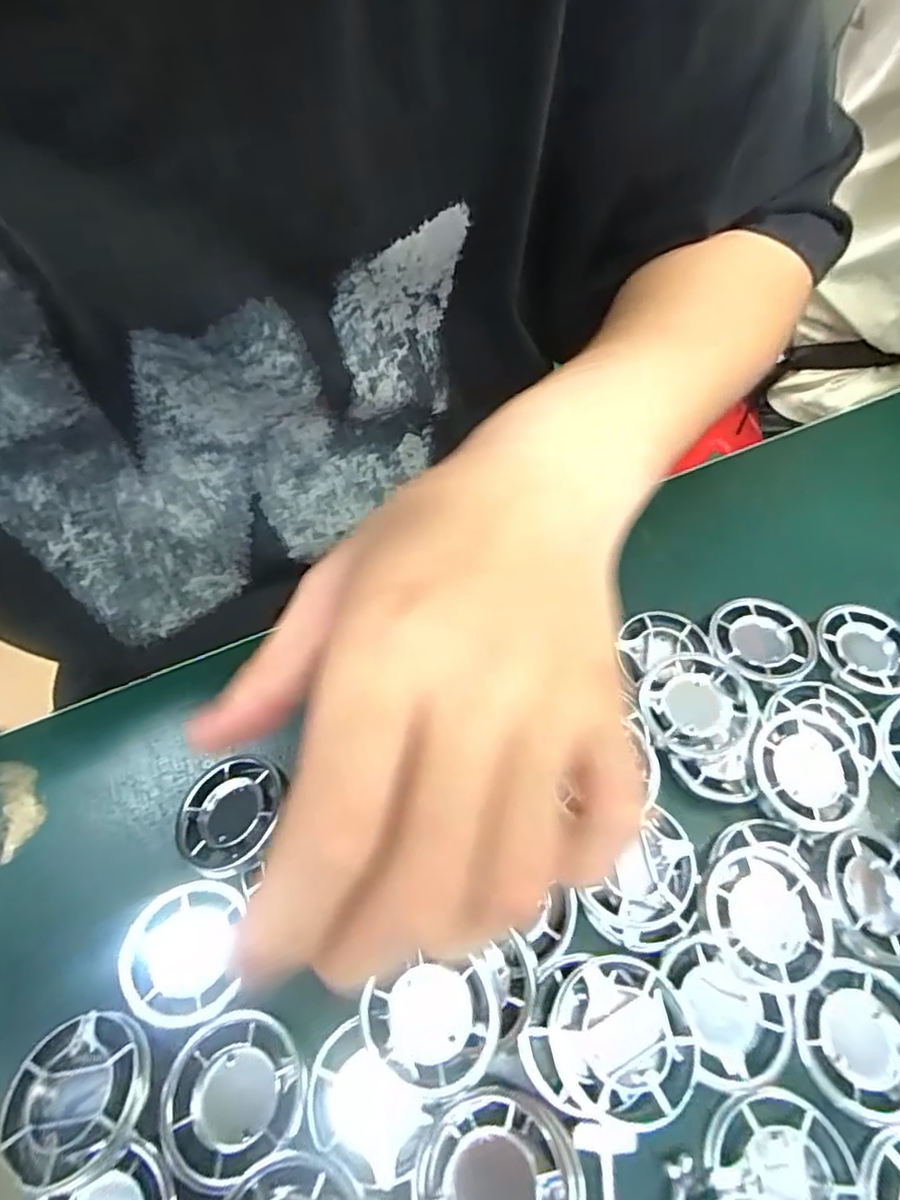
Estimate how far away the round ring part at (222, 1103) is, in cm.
17.2
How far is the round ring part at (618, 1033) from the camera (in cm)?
17.8
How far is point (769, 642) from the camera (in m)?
0.248
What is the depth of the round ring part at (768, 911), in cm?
19.4
